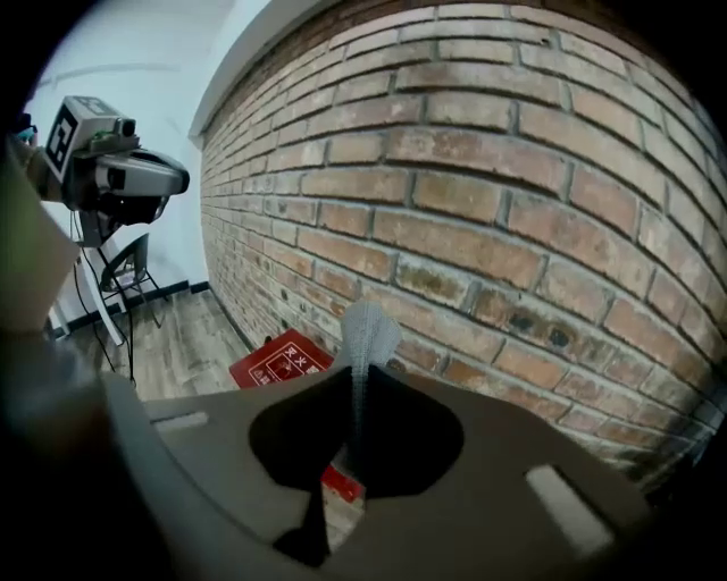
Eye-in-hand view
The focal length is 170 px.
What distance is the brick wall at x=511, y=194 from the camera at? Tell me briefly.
The camera is 5.8 in from the brick wall at x=511, y=194.
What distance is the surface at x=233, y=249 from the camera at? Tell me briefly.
The camera is 26.1 in from the surface at x=233, y=249.
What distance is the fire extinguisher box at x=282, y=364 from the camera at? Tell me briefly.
The camera is 13.5 in from the fire extinguisher box at x=282, y=364.
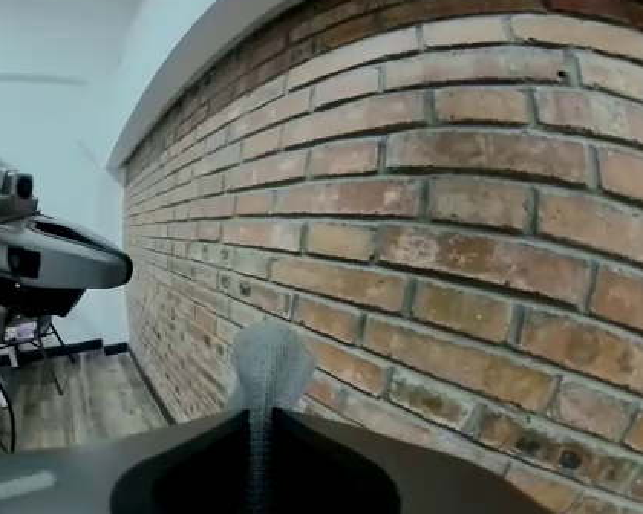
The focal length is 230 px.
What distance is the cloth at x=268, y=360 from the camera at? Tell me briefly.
The camera is 3.8 in from the cloth at x=268, y=360.
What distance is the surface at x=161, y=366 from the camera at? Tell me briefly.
The camera is 32.5 in from the surface at x=161, y=366.
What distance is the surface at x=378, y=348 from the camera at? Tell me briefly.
The camera is 11.6 in from the surface at x=378, y=348.
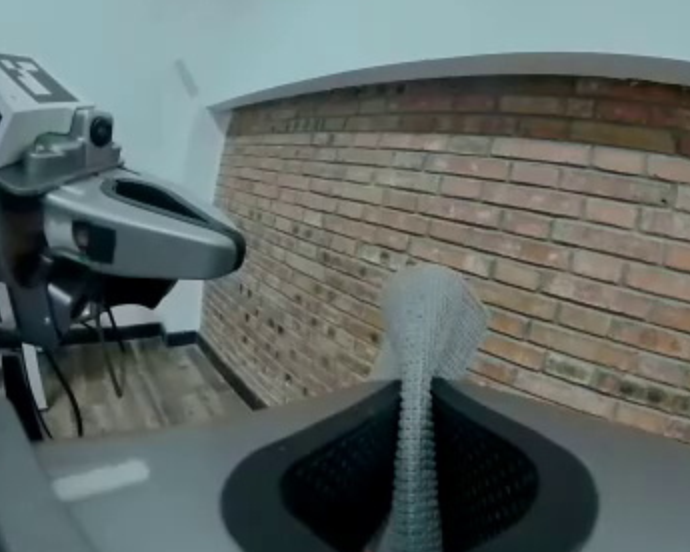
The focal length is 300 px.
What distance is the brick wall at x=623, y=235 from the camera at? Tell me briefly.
The camera is 17.1 in from the brick wall at x=623, y=235.
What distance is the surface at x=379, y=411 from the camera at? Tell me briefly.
The camera is 3.5 in from the surface at x=379, y=411.
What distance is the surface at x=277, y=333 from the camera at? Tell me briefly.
The camera is 51.3 in from the surface at x=277, y=333.
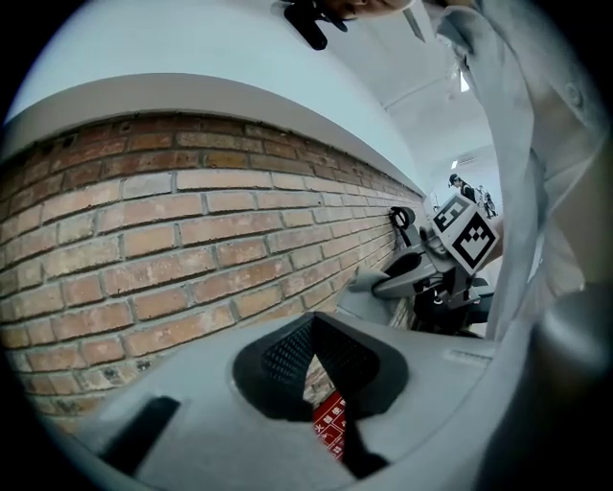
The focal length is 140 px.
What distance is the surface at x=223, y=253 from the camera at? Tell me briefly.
The camera is 11.0 in from the surface at x=223, y=253.
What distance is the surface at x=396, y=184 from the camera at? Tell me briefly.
The camera is 48.9 in from the surface at x=396, y=184.
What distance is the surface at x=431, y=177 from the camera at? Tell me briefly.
The camera is 109.8 in from the surface at x=431, y=177.
